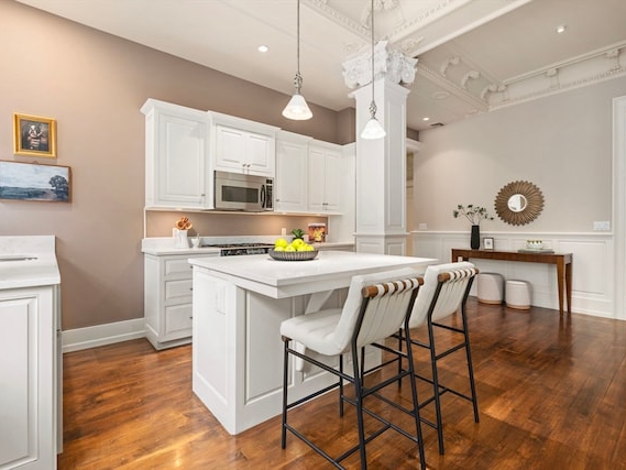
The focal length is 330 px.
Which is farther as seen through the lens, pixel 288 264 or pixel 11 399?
pixel 288 264

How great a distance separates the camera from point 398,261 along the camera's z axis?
2290mm

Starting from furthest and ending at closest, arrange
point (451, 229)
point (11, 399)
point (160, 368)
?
point (451, 229) > point (160, 368) > point (11, 399)

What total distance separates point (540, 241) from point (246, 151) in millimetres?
4139

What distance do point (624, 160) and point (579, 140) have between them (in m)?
0.59

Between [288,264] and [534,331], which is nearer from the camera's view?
[288,264]

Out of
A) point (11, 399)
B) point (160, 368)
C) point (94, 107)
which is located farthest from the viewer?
point (94, 107)

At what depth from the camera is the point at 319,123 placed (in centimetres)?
514

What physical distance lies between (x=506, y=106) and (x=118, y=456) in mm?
5966

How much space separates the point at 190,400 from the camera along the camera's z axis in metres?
2.20

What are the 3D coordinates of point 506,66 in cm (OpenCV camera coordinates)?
(258, -224, 435)

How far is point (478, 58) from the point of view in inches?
163

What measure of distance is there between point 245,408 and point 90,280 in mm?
2343

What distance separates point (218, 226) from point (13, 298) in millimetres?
2797

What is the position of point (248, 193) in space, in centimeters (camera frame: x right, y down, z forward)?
(-77, -50, 397)

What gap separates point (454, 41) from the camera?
369 cm

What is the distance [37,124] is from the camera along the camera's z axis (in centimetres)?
301

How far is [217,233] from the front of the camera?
161 inches

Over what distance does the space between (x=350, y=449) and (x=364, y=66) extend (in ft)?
11.4

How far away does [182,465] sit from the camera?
159cm

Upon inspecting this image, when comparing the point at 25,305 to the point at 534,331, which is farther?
the point at 534,331

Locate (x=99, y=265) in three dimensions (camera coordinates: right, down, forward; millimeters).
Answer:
(-2098, 303, 3323)

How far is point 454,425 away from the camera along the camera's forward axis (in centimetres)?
187
